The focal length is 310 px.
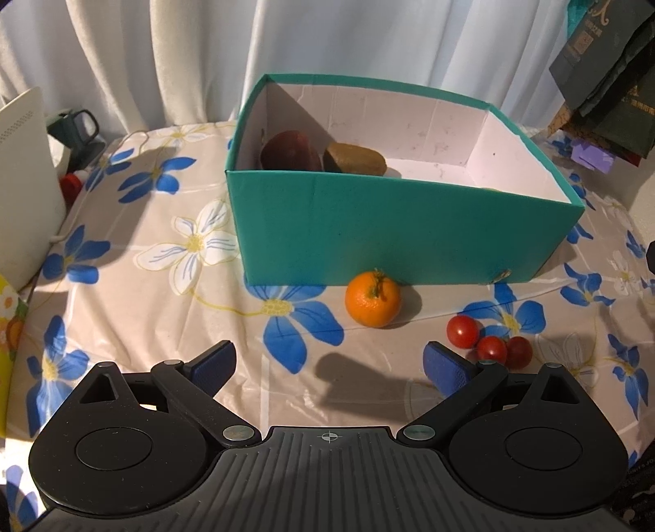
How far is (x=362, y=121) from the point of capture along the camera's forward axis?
1.098ft

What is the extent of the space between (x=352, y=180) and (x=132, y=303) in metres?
0.20

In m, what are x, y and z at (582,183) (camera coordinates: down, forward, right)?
(-0.180, 0.451, 0.528)

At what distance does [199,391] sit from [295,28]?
0.44 meters

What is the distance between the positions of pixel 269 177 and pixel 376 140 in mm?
245

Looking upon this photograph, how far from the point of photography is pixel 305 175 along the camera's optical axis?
0.16 m

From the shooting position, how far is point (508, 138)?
0.944 feet

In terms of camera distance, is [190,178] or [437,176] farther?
[437,176]

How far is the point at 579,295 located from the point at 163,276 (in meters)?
0.44

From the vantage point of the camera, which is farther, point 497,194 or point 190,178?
point 190,178

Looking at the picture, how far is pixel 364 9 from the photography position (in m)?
0.32

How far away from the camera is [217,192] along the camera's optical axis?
303 mm

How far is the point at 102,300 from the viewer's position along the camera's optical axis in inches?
8.47

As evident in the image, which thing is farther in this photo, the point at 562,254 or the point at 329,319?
the point at 562,254

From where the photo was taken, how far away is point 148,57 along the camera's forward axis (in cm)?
31.0

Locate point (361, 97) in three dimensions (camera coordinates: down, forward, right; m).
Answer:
(-0.198, 0.310, 0.039)

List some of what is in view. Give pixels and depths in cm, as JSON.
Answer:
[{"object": "tangerine", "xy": [373, 299], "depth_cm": 20.5}, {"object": "teal box", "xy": [393, 233], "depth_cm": 20.1}, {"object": "flowered tablecloth", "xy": [172, 213], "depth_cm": 28.6}]

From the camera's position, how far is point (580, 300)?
0.864 ft
